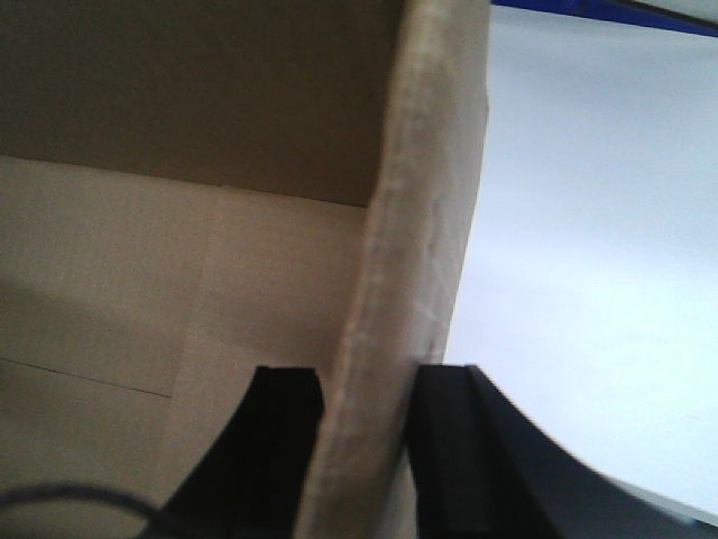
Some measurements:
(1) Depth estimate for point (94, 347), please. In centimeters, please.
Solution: approx. 35.6 cm
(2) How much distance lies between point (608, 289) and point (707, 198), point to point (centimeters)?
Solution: approx. 11.8 cm
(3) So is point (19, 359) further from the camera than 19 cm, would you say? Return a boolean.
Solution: true
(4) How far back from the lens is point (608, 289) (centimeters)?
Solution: approx. 49.1 cm
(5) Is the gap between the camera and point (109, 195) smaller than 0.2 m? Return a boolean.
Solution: false
